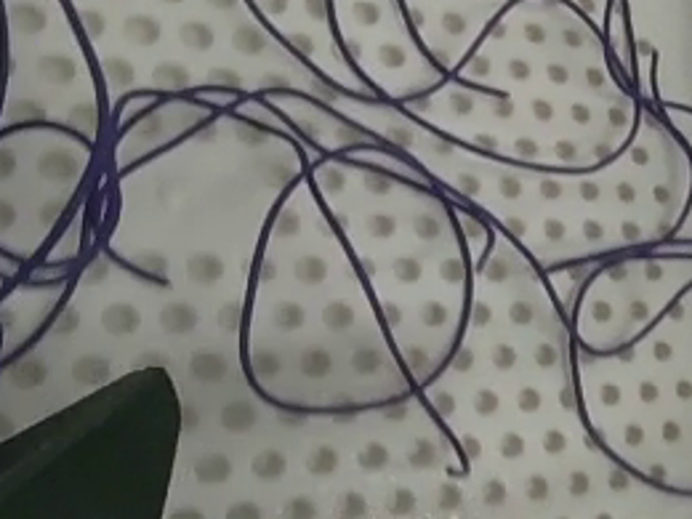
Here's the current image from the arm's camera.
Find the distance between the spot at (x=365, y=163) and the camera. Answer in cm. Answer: That's 24.9 cm.
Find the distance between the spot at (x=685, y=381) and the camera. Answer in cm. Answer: That's 26.8 cm.
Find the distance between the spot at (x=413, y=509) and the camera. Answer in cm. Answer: That's 23.5 cm.
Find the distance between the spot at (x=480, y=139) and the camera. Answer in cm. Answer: That's 26.2 cm.
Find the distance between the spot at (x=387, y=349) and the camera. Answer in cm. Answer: That's 24.2 cm.
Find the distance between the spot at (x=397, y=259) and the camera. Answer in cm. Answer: That's 24.7 cm.
